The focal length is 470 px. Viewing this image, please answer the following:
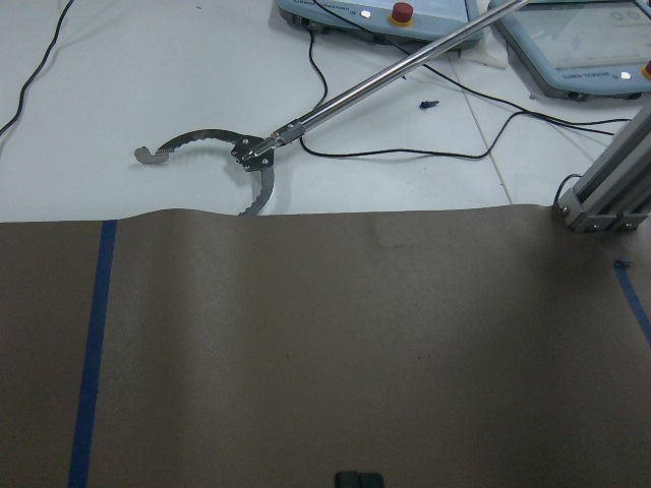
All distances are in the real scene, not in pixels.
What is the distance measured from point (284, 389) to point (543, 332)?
0.635 ft

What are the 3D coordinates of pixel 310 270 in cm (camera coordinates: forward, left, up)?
(34.8, 1.1, -1.8)

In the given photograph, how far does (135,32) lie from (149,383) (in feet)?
1.744

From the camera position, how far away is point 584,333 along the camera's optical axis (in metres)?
0.350

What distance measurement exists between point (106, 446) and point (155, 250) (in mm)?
132

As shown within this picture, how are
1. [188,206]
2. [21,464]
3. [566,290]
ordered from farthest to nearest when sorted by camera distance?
[188,206]
[566,290]
[21,464]

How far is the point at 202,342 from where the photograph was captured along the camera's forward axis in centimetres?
30.9

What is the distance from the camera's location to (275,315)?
326 millimetres

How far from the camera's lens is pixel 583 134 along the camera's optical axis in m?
0.640

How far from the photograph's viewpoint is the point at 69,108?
55.0cm

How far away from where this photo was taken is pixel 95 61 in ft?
1.959

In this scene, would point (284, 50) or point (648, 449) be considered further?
point (284, 50)

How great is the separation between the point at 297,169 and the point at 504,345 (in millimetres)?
304

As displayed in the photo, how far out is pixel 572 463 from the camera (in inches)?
11.76

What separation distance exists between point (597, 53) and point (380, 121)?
37.2cm

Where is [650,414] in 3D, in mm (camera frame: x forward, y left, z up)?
(323, -223, -115)

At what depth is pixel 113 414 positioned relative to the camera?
279mm

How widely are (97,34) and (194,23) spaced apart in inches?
5.08

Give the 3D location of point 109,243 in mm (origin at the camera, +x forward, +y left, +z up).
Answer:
(338, 155, 2)

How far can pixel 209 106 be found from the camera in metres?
0.580

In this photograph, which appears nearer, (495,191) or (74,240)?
(74,240)

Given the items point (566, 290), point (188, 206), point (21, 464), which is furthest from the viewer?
point (188, 206)
